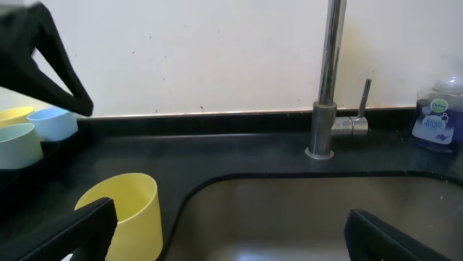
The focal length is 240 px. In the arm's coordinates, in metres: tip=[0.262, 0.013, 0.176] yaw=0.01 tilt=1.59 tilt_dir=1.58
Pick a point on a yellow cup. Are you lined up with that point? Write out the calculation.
Yellow cup: pixel (123, 210)
Going straight down, the gripper lands: below the image
Gap right in the image: about -0.134 m
Gap up in the image: about 0.117 m
Image right, in the arm's axes = (cos(yaw), sin(yaw)) = (cos(0.01), sin(0.01)) = (1.000, 0.010)
Image up, in the arm's axes = (-sin(yaw), cos(yaw)) = (-0.010, 1.000)
Move = gap right * image right + gap up * image up = -0.134 * (1.000, 0.010) + 0.117 * (-0.010, 1.000) = (-0.135, 0.116) m
Goal = tip + move = (0.262, 0.013) + (-0.135, 0.116) = (0.127, 0.129) m
Distance to move = sqrt((-0.135)^2 + 0.116^2) = 0.178 m
Lined up (within 0.02 m)? 0.178 >= 0.02, so no
